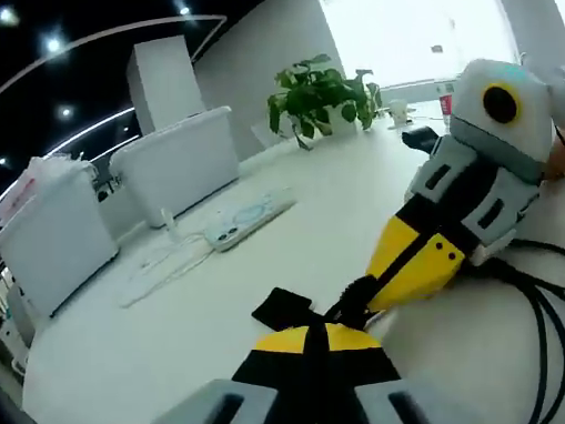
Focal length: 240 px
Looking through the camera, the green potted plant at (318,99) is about 68.5 centimetres away.
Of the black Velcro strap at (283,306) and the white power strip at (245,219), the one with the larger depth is the white power strip.
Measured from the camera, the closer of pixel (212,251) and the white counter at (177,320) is the white counter at (177,320).
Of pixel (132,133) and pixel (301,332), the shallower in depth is pixel (301,332).
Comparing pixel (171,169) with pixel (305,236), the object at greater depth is pixel (171,169).
